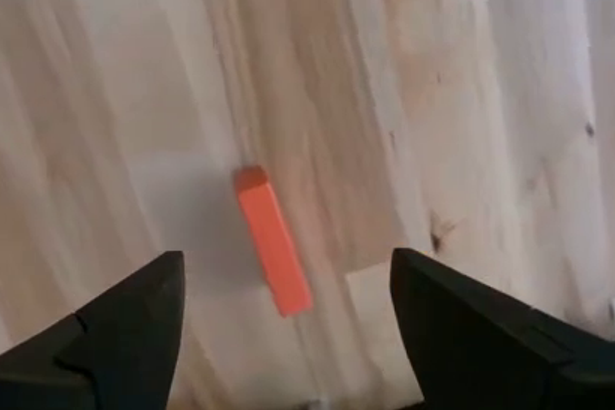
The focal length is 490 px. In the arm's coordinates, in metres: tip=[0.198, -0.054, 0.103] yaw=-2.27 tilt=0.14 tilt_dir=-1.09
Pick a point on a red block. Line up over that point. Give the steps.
Red block: at (270, 241)
Where the gripper would land: (263, 179)
Gap right in the image: about 0.003 m
Gap up in the image: about -0.026 m
Image right, in the arm's axes = (cos(yaw), sin(yaw)) = (cos(-2.27), sin(-2.27)) = (-0.644, -0.765)
Image up, in the arm's axes = (-sin(yaw), cos(yaw)) = (0.765, -0.644)
Move = gap right * image right + gap up * image up = 0.003 * (-0.644, -0.765) + (-0.026) * (0.765, -0.644) = (-0.022, 0.014) m
New position = tip + move = (0.198, -0.054) + (-0.022, 0.014) = (0.176, -0.040) m
Length of the move = sqrt((-0.022)^2 + 0.014^2) = 0.026 m
Lined up already (within 0.02 m)? 0.026 >= 0.02, so no
